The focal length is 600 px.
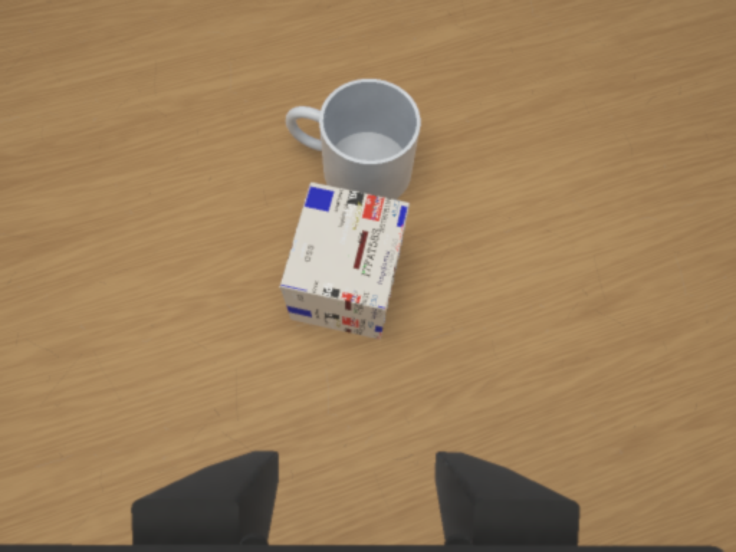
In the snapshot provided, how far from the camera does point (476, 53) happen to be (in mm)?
639

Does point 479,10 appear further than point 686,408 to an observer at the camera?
Yes

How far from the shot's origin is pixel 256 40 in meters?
0.638

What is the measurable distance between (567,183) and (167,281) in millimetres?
391

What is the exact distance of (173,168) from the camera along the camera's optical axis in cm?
58.0

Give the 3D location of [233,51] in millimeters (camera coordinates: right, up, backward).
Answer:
(-142, 238, -632)

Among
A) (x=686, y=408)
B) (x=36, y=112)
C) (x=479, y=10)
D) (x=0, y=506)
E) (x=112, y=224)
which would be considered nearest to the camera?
(x=0, y=506)

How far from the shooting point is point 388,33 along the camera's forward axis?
2.119 feet

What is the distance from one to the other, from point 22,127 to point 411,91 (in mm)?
392

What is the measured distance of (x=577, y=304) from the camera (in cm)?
54.1

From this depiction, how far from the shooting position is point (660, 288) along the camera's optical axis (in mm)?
549

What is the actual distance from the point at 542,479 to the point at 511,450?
0.033m

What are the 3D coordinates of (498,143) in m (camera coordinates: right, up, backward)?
(0.131, 0.134, -0.600)

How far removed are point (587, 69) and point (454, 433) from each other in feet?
1.343

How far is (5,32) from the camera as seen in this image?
0.634 meters

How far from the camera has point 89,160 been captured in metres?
0.582

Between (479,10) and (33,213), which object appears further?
(479,10)
